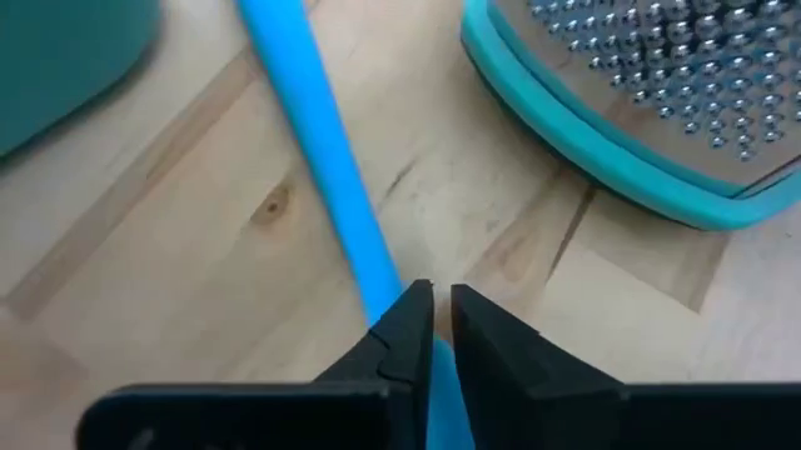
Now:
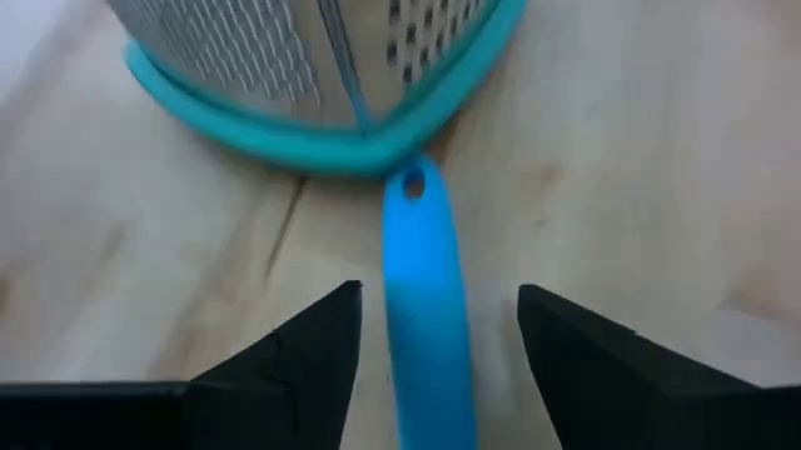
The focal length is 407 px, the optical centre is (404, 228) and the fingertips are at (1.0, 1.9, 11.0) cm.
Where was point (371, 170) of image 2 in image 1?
[723, 225]
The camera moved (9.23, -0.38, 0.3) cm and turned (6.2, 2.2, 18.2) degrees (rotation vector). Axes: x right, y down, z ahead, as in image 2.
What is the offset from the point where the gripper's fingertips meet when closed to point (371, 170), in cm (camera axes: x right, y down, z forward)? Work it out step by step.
Match in image 1: (723, 225)
Lens distortion: small
With the camera's turn undone = (723, 225) rotated by (-6.2, -2.2, -18.2) degrees = (687, 174)
Parallax in x = 687 - 371 = 316 px
Pixels from centre = 687 - 404 = 283 px
Depth = (focal length * move right - pixels from centre * move ahead) / parallax = (407 * 9.23 - 283 * 0.3) / 316 = (3756.61 - 84.9) / 316 = 3671.71 / 316 = 11.6 cm
Right of the camera = (x - centre x) * depth / focal length = (371 - 404) * 11.6 / 407 = -0.9 cm
Down from the camera = (y - centre y) * depth / focal length = (170 - 228) * 11.6 / 407 = -1.7 cm
Offset = (right, down, depth) - fingertips = (-0.9, -1.7, 11.6) - (1.0, 1.9, 11.0) = (-1.9, -3.6, 0.6) cm
Would closing now pinch that exact spot? no
